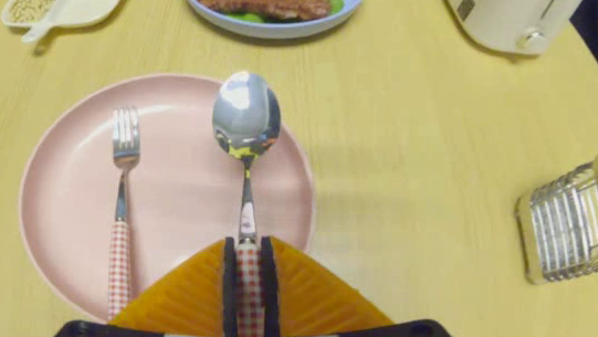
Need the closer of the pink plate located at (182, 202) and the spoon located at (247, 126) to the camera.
spoon

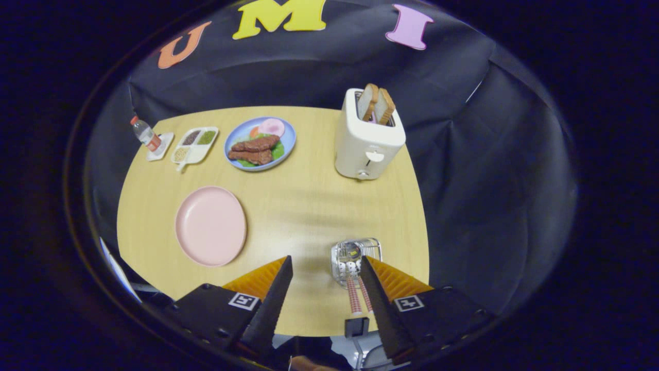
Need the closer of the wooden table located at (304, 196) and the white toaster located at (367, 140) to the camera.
white toaster

